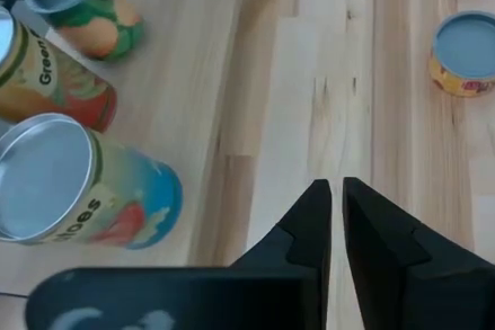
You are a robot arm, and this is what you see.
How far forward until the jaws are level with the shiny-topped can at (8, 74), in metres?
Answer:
0.125 m.
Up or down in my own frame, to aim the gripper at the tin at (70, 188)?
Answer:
Down.
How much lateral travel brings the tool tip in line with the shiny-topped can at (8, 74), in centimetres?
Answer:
Left: 19.2 cm.
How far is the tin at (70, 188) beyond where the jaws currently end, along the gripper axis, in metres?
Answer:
0.070 m.
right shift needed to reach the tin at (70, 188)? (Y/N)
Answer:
N.
